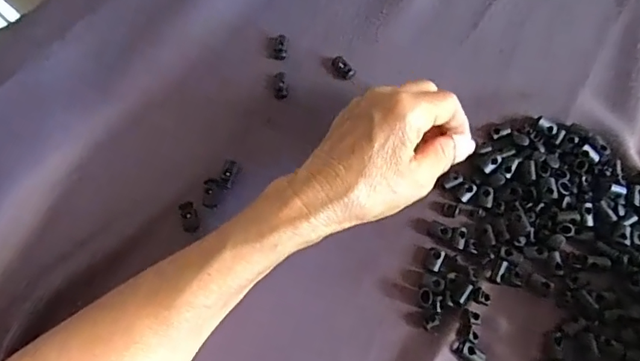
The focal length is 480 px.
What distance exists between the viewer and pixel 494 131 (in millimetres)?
336

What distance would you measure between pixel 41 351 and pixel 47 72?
227 mm

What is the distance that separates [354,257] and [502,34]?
21.8cm

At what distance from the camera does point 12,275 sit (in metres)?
0.34

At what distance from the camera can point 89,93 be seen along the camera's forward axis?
392mm

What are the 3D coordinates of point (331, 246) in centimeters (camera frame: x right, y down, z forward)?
(0.8, 4.3, 31.4)

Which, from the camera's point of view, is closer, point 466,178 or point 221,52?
point 466,178

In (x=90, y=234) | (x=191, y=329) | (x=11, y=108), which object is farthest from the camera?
(x=11, y=108)

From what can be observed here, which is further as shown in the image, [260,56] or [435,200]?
[260,56]

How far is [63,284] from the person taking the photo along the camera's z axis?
0.33 meters

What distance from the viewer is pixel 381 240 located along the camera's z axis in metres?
0.32

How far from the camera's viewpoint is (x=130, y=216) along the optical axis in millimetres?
342

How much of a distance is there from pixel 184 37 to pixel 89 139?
4.29 inches

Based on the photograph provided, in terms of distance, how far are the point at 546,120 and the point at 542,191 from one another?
5.6 centimetres

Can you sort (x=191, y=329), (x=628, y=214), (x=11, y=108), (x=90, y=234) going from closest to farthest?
(x=191, y=329), (x=628, y=214), (x=90, y=234), (x=11, y=108)

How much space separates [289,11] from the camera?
0.41 metres

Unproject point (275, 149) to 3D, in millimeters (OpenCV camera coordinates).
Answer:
(-33, -23, 358)

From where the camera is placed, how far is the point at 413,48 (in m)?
0.37

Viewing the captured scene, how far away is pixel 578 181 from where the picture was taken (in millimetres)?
307

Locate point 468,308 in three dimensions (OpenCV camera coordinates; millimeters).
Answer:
(91, 78, 292)

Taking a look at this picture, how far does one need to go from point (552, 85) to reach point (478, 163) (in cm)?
9.1

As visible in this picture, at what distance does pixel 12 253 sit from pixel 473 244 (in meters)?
0.31

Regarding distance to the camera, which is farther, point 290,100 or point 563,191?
point 290,100
